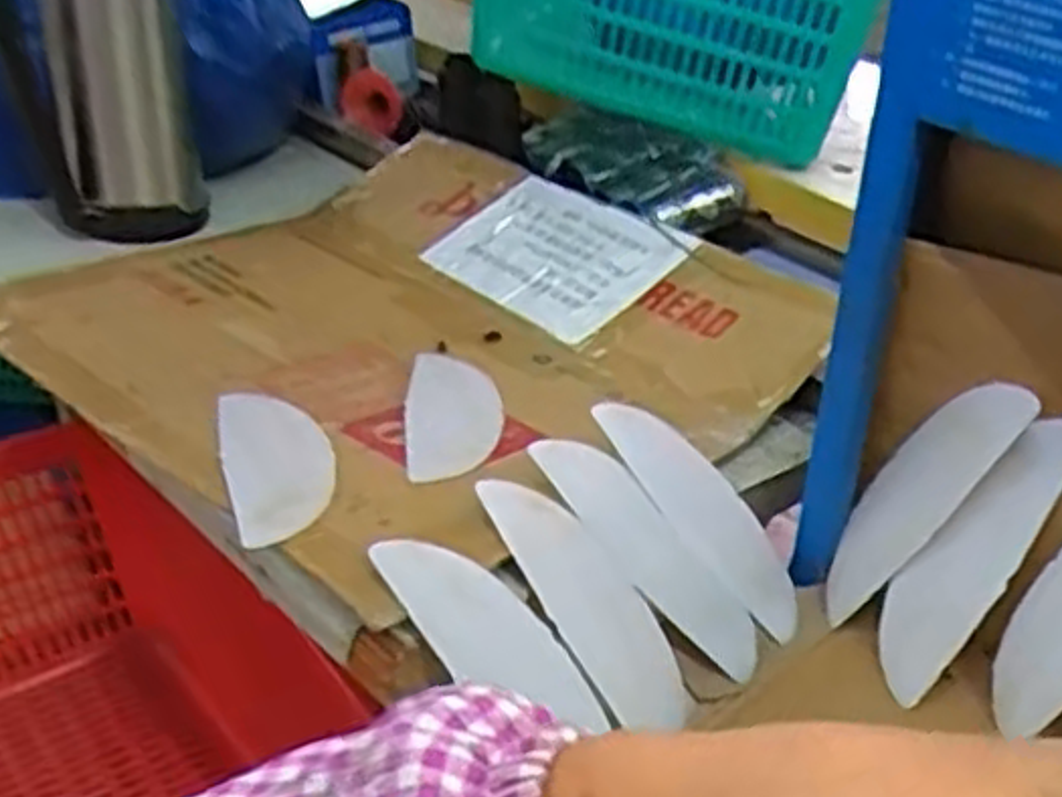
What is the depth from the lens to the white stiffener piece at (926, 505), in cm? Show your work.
Edges: (1020, 385), (825, 612)
Physical size across the line of sight: about 18.9 cm
Size in the image = sqrt((1020 - 825)^2 + (612 - 385)^2) = 299 px
Focal length: about 1190 px
Distance = focal length * physical size / size in the image = 1190 * 18.9 / 299 = 75.2 cm
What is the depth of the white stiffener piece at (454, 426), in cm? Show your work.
Edges: (436, 352), (436, 482)
Physical size across the line of sight: about 9.1 cm
Size in the image = 482 - 352 = 130 px
Distance = focal length * physical size / size in the image = 1190 * 9.1 / 130 = 83.3 cm
